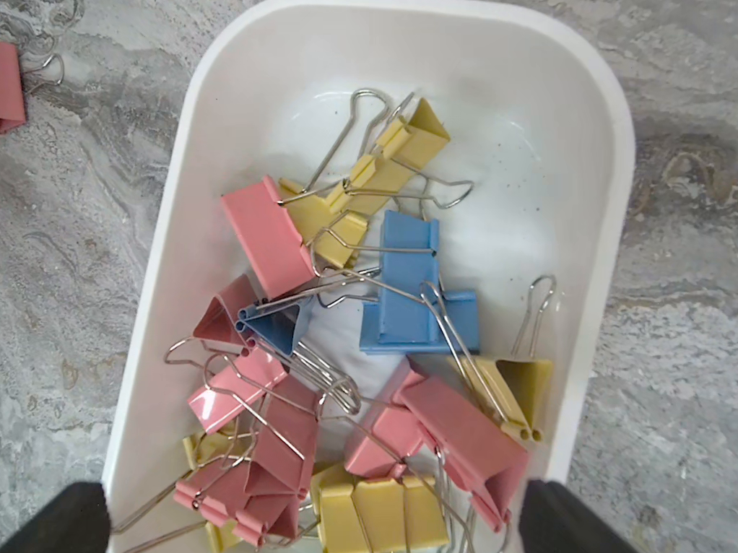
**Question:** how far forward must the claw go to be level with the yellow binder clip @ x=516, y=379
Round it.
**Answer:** 0.07 metres

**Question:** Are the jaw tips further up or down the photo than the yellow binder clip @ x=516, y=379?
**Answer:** Down

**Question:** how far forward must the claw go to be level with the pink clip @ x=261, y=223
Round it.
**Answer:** 0.14 metres

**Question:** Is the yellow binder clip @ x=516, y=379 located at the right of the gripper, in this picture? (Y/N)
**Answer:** Y

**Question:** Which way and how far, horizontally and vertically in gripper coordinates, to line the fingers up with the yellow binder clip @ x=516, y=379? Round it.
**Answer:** Right: 0.07 metres, then down: 0.04 metres

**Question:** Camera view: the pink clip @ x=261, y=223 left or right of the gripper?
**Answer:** Left

